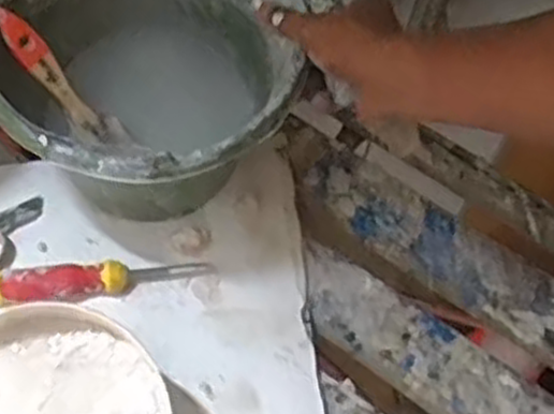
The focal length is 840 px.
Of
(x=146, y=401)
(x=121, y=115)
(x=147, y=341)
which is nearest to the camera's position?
(x=146, y=401)

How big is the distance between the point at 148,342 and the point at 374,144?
0.970 feet

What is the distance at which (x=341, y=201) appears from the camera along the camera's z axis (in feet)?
2.512

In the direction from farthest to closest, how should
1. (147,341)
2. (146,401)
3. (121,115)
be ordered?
1. (121,115)
2. (147,341)
3. (146,401)

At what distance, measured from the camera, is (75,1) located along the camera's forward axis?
2.361ft

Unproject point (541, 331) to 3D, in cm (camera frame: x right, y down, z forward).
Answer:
(22.4, 10.6, 73.0)

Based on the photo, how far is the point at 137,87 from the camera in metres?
0.755

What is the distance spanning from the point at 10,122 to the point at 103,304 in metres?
0.181

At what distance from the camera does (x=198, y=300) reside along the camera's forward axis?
2.296 feet

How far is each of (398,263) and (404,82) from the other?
0.241 metres

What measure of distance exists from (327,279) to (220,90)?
192 millimetres

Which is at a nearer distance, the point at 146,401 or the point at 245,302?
the point at 146,401

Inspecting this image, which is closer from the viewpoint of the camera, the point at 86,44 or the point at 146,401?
the point at 146,401

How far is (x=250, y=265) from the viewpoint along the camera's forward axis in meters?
0.716

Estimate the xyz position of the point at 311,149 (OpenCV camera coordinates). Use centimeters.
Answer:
(3.3, -5.4, 79.0)

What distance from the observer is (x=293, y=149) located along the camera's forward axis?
78.0 centimetres

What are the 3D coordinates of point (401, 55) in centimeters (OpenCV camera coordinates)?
(8.0, -9.9, 54.8)

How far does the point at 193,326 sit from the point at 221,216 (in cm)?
10.2

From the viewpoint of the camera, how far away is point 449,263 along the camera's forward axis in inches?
29.37

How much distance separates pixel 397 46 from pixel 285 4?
4.94 inches

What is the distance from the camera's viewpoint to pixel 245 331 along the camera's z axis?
69.1 centimetres

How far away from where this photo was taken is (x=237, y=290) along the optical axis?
706 mm
